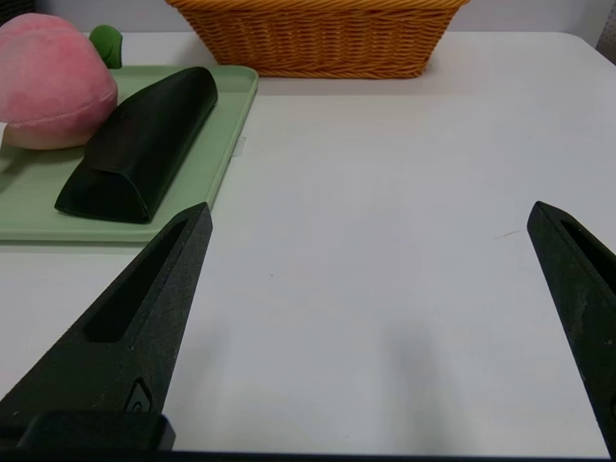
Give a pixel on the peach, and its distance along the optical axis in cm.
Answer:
(33, 97), 29.5 cm

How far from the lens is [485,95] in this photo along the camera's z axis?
1.324 feet

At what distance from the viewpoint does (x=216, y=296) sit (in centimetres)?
23.1

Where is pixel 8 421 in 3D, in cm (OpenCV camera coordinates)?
(-4.2, 2.7, 6.1)

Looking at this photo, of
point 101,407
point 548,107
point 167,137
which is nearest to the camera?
point 101,407

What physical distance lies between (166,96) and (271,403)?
253mm

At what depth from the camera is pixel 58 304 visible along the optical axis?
234 millimetres

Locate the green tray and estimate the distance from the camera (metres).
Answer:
[188, 193], 0.302 metres

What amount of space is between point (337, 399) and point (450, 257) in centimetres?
11.0

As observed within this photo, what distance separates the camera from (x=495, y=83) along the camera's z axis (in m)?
0.424

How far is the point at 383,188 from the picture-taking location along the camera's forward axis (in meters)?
0.297

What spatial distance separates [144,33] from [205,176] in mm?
376

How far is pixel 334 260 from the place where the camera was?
0.246 m

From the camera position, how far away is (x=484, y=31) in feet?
1.801

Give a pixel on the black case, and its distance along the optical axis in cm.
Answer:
(140, 145), 28.5 cm

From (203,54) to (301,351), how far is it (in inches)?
16.98

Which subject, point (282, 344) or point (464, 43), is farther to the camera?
point (464, 43)

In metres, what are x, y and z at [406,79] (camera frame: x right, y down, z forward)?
(0.106, -0.163, 0.441)

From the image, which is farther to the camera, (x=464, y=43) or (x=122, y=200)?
(x=464, y=43)

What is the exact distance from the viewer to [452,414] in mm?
175
